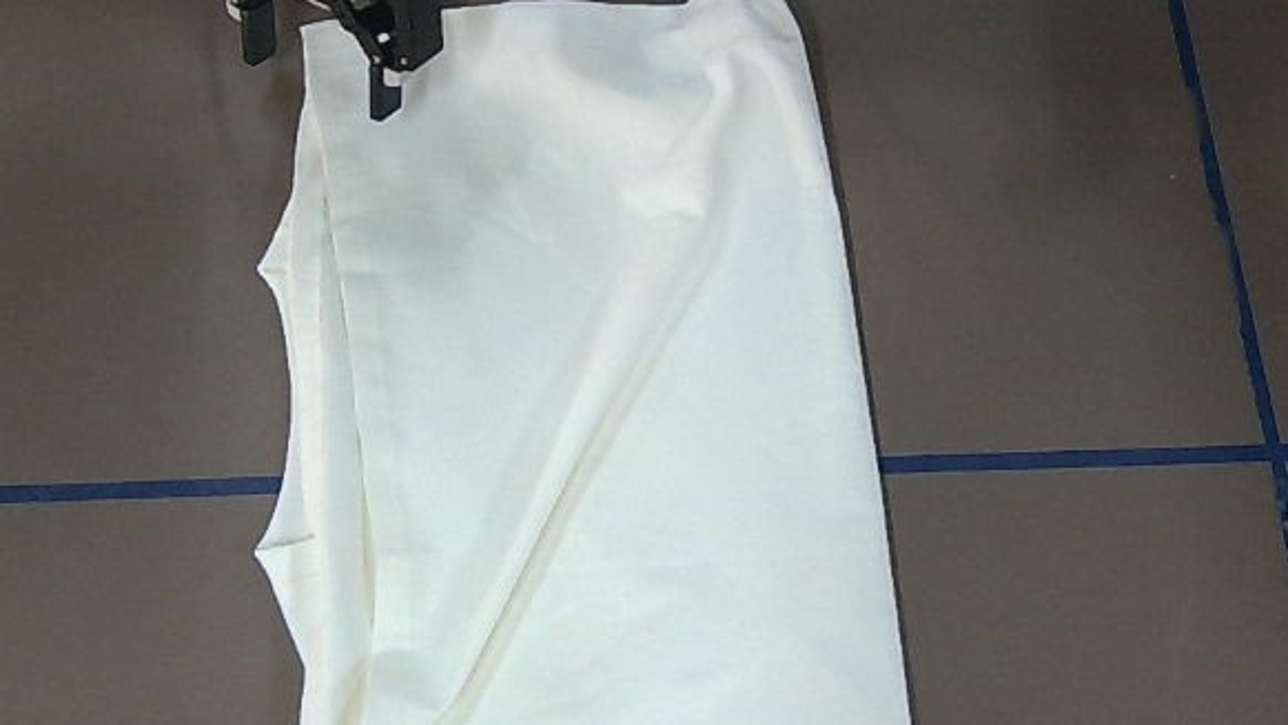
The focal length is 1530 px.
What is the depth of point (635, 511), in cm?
81.6
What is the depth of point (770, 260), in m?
0.875
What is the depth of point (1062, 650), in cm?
80.9
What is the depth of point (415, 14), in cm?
82.1
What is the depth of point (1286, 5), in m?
0.987
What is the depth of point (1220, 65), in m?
0.967
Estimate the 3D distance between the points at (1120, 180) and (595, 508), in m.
0.379
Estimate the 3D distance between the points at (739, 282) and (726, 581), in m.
0.174
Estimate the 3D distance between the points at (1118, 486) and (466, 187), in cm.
40.7
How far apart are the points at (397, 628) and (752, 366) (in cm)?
23.7
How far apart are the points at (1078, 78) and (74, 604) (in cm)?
65.8
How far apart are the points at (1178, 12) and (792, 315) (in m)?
0.341
